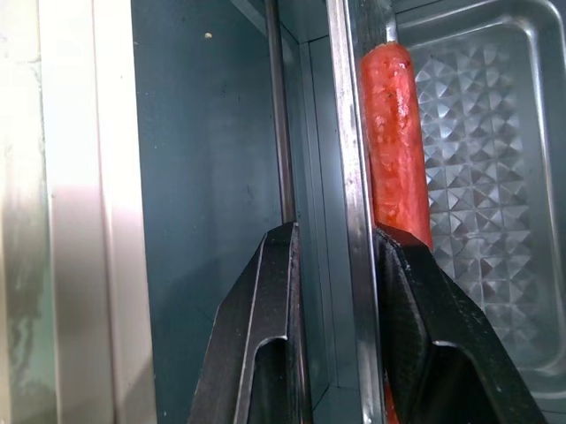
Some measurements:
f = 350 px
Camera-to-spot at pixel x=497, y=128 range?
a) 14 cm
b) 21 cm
b
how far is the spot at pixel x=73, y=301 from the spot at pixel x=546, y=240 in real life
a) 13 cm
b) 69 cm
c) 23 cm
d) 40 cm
c
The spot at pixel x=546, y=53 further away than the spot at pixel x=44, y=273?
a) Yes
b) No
a
